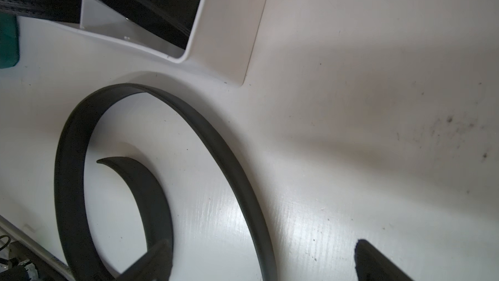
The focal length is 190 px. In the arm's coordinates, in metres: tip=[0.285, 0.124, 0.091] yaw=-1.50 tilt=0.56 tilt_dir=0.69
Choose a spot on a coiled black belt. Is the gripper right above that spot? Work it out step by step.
Coiled black belt: pixel (92, 275)
Spot straight below the gripper: (291, 202)
Offset right in the image ≈ -0.302 m
Offset up in the image ≈ -0.138 m
Image right, in the arm's axes = (cos(yaw), sin(yaw)) = (cos(-1.50), sin(-1.50)) = (0.071, -0.997)
Image up, in the arm's axes = (-sin(yaw), cos(yaw)) = (0.997, 0.071)
Move = offset right * image right + offset up * image up = -0.302 * (0.071, -0.997) + (-0.138) * (0.997, 0.071) = (-0.159, 0.291) m
Goal = tip + move = (0.285, 0.124) + (-0.159, 0.291) = (0.126, 0.415) m
Length of the move = sqrt((-0.159)^2 + 0.291^2) = 0.332 m
Lined up (within 0.02 m)? 0.332 >= 0.02, so no
